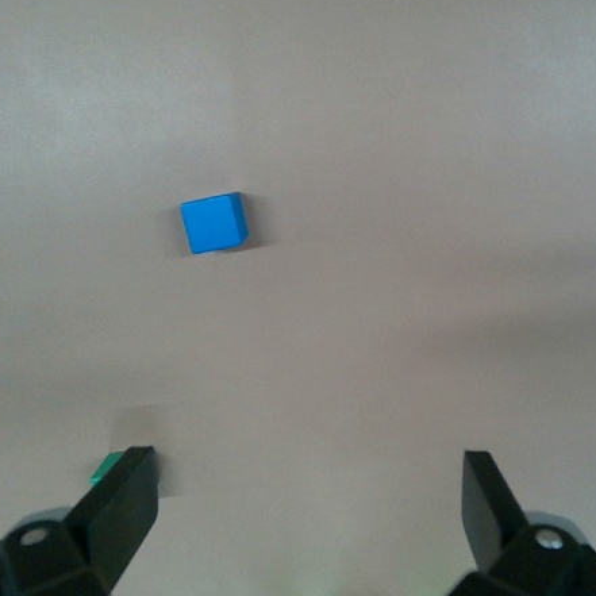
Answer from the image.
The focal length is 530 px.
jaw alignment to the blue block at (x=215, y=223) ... 113 millimetres left, 68 millimetres up.
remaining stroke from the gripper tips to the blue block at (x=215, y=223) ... 343 millimetres.
